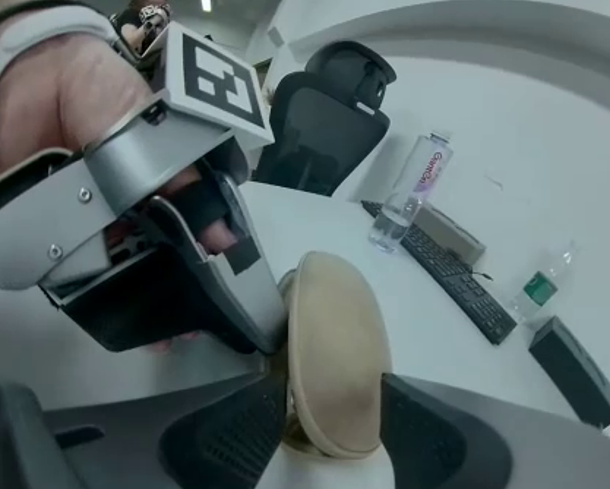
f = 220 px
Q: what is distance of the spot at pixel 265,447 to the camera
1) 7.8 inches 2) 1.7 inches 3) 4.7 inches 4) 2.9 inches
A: 4) 2.9 inches
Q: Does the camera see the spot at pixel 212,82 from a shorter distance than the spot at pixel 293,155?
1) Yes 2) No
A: 1) Yes
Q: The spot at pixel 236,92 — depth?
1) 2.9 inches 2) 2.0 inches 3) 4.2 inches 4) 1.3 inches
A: 3) 4.2 inches
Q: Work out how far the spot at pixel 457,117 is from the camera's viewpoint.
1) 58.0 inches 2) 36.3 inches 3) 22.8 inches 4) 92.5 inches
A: 3) 22.8 inches
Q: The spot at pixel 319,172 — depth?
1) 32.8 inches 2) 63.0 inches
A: 1) 32.8 inches
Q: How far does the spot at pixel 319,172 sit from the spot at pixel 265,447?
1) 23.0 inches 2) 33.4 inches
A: 2) 33.4 inches
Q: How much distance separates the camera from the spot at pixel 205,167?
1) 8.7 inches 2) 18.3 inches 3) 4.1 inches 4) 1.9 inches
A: 3) 4.1 inches
